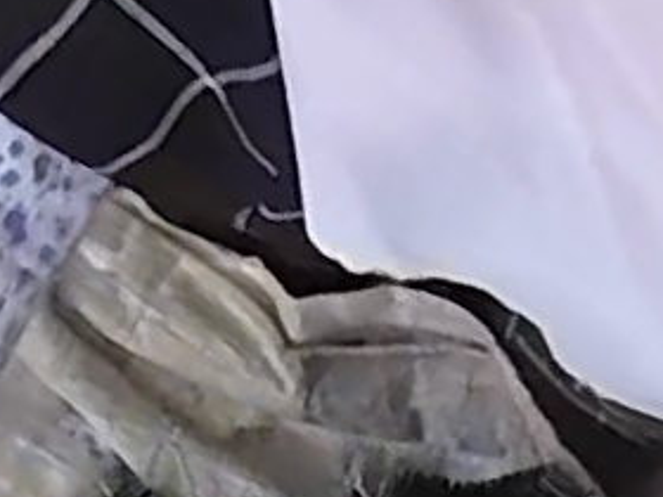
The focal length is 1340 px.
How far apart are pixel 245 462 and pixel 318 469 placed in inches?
1.10

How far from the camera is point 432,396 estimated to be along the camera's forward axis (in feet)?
1.497

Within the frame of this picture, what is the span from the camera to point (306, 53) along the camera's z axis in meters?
0.244

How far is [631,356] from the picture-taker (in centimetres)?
26.5

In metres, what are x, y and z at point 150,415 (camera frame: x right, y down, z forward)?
(-0.067, 0.062, 0.498)

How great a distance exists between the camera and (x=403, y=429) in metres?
0.470

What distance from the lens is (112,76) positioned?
0.265 m

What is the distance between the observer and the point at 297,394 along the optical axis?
0.464 metres

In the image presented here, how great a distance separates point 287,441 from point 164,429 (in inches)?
1.80

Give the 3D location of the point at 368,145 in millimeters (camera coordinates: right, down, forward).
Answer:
(7, -19, 253)

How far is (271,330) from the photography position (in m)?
0.471

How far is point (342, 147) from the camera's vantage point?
0.258 m

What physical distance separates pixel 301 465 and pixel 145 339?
75 mm

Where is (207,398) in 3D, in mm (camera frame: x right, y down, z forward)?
(-47, 57, 508)

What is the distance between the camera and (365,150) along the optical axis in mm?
254
